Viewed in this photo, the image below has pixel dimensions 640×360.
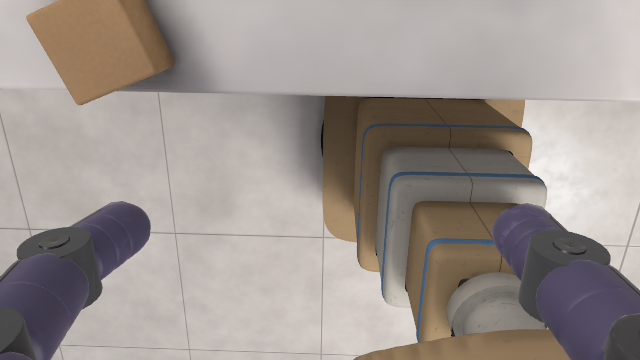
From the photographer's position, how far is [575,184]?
56.20 inches

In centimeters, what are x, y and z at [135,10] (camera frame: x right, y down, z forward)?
(-17.4, -16.0, 43.1)

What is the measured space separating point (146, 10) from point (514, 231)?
442 millimetres

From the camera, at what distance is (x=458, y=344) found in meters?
0.421

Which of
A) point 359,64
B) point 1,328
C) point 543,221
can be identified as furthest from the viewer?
point 359,64

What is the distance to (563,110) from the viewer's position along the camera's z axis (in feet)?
4.400

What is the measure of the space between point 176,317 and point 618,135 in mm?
1584

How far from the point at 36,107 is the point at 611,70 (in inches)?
58.48

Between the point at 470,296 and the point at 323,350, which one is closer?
the point at 470,296

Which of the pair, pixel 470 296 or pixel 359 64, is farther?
pixel 470 296

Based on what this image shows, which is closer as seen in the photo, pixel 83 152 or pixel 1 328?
pixel 1 328

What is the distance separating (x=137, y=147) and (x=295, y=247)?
600 mm

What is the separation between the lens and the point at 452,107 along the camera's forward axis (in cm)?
105.9

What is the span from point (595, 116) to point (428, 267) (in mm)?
1019

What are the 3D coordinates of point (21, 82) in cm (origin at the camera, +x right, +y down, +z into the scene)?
(-32.6, -10.6, 49.9)

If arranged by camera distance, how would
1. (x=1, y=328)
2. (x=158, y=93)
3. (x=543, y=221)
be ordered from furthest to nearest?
(x=158, y=93) → (x=543, y=221) → (x=1, y=328)

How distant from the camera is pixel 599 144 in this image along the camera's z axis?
4.515 ft

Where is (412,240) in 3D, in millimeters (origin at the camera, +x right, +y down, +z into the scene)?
(154, 100, 759)

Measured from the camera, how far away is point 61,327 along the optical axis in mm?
96

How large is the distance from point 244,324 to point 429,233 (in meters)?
1.196

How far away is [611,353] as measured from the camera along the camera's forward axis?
3.12 inches

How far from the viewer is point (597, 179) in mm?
1419

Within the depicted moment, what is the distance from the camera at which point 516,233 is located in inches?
4.77
